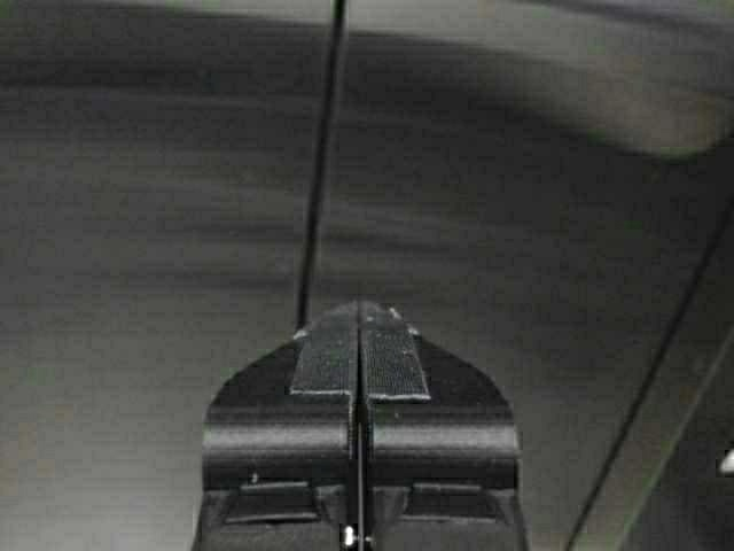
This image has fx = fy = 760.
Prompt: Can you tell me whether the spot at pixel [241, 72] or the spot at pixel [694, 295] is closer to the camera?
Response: The spot at pixel [241, 72]

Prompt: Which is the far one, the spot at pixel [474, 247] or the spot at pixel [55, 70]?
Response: The spot at pixel [474, 247]

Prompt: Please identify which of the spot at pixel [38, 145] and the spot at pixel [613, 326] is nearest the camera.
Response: The spot at pixel [38, 145]

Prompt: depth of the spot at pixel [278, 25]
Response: ~576 millimetres

